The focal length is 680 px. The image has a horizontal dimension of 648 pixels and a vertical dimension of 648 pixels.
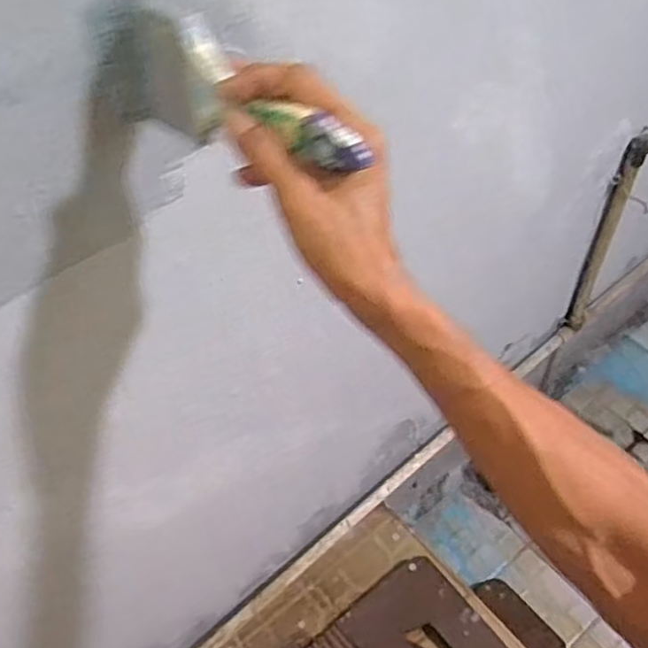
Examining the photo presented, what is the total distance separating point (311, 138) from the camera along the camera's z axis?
0.362 meters

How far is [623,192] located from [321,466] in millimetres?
663

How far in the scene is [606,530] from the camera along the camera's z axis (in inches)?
13.74

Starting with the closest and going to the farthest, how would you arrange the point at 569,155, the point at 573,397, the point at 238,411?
the point at 238,411
the point at 569,155
the point at 573,397

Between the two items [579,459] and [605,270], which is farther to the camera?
[605,270]

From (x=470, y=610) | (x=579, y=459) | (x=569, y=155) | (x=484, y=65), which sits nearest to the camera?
(x=579, y=459)

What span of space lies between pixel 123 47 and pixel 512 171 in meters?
0.536

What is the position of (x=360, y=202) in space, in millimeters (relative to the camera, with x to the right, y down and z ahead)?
(21, -64, 370)

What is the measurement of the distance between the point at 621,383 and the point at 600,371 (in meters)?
0.078

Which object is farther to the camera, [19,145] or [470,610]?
[470,610]

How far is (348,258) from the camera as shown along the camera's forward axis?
37.1 cm

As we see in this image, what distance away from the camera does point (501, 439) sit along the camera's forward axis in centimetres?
36.4

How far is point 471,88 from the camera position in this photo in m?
0.731

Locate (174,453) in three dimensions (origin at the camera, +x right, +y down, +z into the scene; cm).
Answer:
(-17.0, 15.2, 79.9)

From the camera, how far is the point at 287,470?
994mm

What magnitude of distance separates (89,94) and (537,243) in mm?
762

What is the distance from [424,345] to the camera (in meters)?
0.371

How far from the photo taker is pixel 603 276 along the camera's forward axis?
1.286 meters

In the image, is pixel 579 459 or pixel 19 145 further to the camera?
pixel 19 145

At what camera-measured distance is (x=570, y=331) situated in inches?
54.43

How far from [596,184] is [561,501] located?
84.1 cm

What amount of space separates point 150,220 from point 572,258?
0.868 metres

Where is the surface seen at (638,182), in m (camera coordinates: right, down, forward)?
(0.503, -0.223, 1.067)
